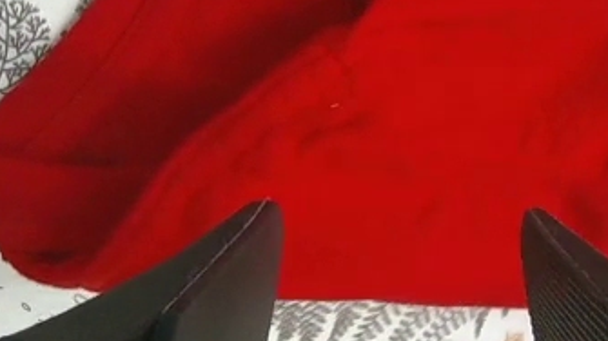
If you want to line up with the red cloth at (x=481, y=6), is it a left or a right move?
Right.
How far should the end effector advance along its axis to be level with the red cloth? A rough figure will do.
About 11 centimetres.
